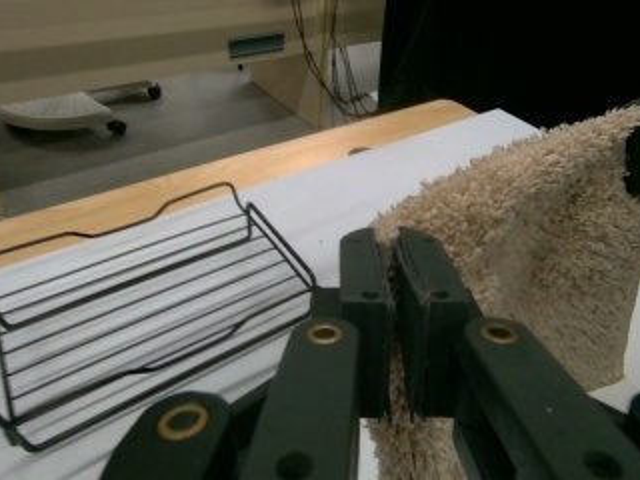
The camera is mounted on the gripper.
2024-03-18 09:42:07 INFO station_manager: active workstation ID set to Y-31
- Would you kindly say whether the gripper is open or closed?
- The gripper looks closed, with its two fingers nearly touching.
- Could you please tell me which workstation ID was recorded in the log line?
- The recorded workstation ID is Y-31.
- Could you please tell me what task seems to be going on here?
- Handling a fluffy beige cloth
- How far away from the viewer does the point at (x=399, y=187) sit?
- about 49.6 centimetres
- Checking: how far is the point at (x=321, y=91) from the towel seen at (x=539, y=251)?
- about 171.8 centimetres
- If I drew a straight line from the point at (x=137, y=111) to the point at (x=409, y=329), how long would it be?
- about 204.7 centimetres
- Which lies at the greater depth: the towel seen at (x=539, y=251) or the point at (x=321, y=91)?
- the point at (x=321, y=91)
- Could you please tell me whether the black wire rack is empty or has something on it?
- The part of the wire rack in view is empty.
